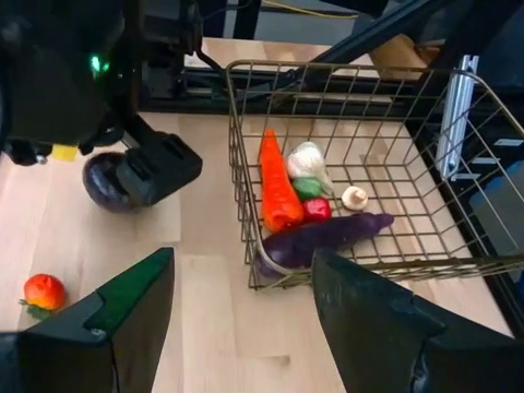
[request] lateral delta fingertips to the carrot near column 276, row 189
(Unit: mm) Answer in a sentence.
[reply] For the fingers to line up with the carrot near column 276, row 189, the hand should shift 55 mm to the right.
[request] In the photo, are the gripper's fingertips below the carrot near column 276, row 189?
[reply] Yes.
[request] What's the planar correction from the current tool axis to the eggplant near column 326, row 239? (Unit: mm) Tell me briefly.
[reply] Move 100 mm to the right and 102 mm down.
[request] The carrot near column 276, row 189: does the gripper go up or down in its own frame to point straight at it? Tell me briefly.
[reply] Go down.
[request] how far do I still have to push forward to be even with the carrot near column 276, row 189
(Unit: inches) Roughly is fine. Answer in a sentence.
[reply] To be level with the carrot near column 276, row 189, the gripper must still advance 11 in.
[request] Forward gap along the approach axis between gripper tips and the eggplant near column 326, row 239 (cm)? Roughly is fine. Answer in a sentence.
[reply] Counting only the direction the gripper points, the eggplant near column 326, row 239 is ahead of the jaw tips by 22 cm.
